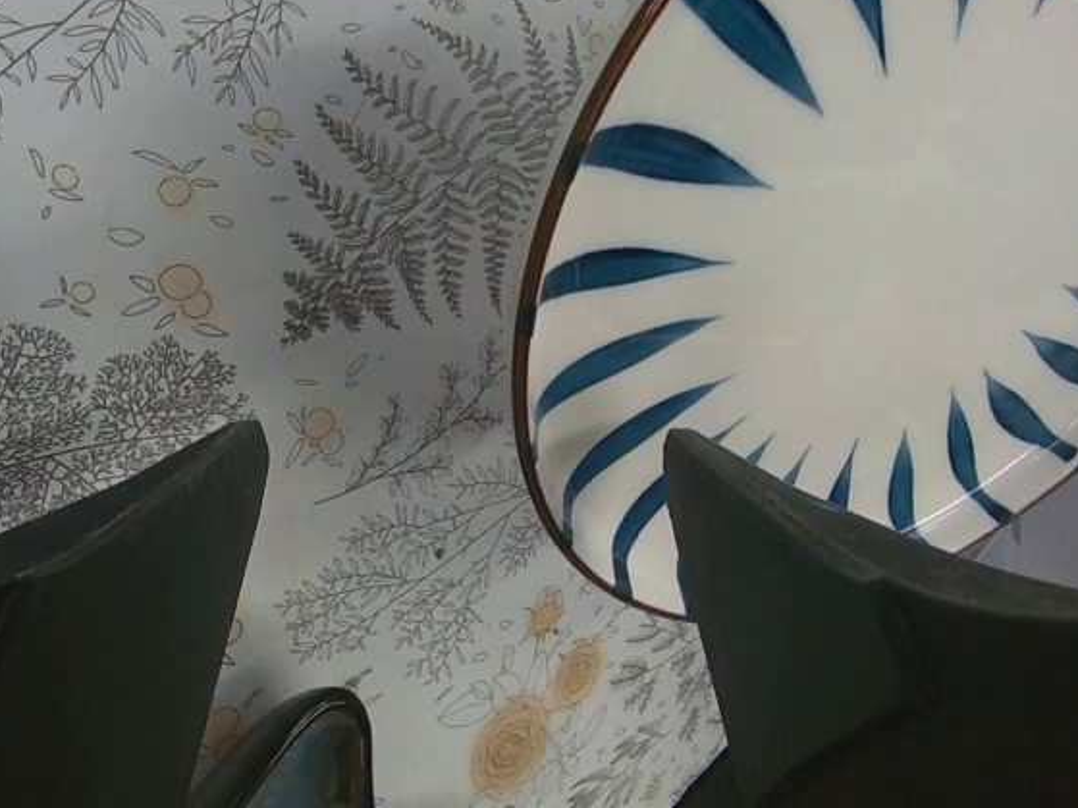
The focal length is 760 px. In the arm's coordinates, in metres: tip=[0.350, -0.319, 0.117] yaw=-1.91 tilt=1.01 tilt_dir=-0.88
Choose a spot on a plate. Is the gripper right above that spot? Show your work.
Plate: at (816, 243)
Spot straight below the gripper: (462, 443)
Offset right in the image ≈ 0.058 m
Offset up in the image ≈ 0.041 m
Image right, in the arm's axes = (cos(yaw), sin(yaw)) = (cos(-1.91), sin(-1.91)) = (-0.333, -0.943)
Image up, in the arm's axes = (-sin(yaw), cos(yaw)) = (0.943, -0.333)
Move = offset right * image right + offset up * image up = 0.058 * (-0.333, -0.943) + 0.041 * (0.943, -0.333) = (0.019, -0.068) m
Target = tip + move = (0.350, -0.319) + (0.019, -0.068) = (0.369, -0.387) m
Length of the move = sqrt(0.019^2 + (-0.068)^2) = 0.071 m
Lined up (within 0.02 m)? 0.071 >= 0.02, so no
